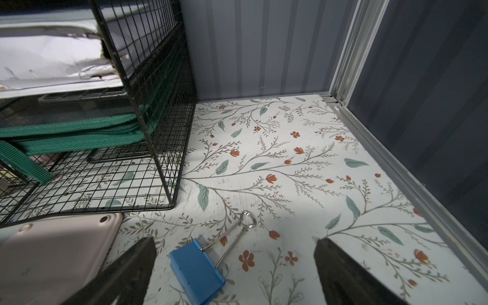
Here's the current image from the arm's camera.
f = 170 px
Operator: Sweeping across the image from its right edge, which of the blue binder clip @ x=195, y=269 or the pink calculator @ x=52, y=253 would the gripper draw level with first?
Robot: The blue binder clip
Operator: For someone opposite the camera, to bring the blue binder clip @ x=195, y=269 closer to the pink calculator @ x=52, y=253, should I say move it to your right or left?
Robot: Right
